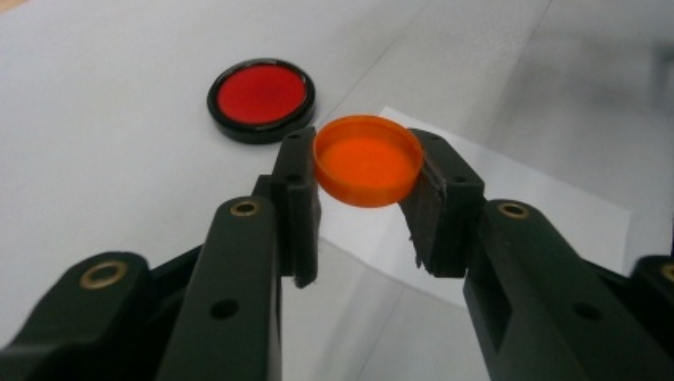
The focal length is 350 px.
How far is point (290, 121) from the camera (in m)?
0.209
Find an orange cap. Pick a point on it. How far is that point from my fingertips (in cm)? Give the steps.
Where the fingertips would meet: at (352, 175), depth ≈ 10.8 cm
Orange cap: at (367, 154), depth ≈ 8.0 cm
Ahead = object depth − fingertip depth = 8.0 − 10.8 = -2.8 cm
Right of the fingertips ≈ 0.2 cm
Down from the fingertips ≈ -0.4 cm
Straight-line distance = √(ahead² + right² + down²) = √((-2.8)² + 0.2² + (-0.4)²) = 2.8 cm
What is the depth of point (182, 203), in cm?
19.0
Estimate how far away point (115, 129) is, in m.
0.220
